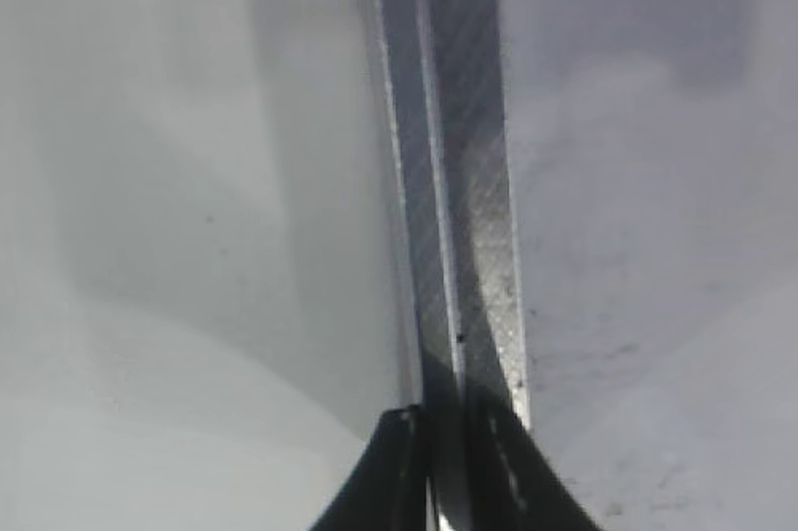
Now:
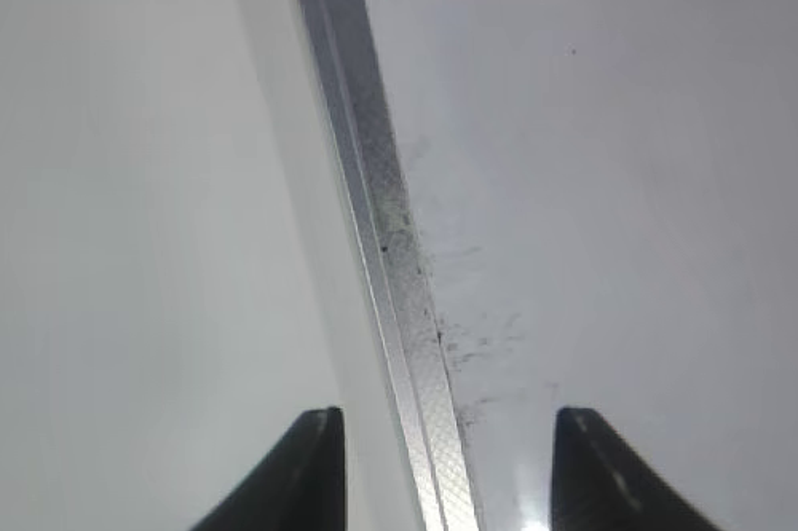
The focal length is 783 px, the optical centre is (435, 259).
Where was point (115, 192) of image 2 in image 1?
out of view
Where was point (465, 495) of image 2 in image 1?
out of view
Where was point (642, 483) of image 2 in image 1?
on the gripper
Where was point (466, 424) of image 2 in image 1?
out of view
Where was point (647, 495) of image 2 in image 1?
on the gripper
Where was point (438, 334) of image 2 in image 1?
hidden
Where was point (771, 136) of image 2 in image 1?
out of view
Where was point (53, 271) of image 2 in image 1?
out of view
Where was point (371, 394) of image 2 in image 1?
out of view
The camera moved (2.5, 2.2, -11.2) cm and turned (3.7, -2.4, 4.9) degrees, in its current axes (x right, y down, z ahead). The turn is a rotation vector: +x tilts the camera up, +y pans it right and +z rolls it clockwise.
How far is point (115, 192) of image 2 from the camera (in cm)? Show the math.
In image 1: out of view, so can't triangulate
Depth by eye ≈ 21.8 cm
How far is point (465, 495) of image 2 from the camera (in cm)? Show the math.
In image 1: out of view, so can't triangulate
Depth by eye ≈ 25.3 cm
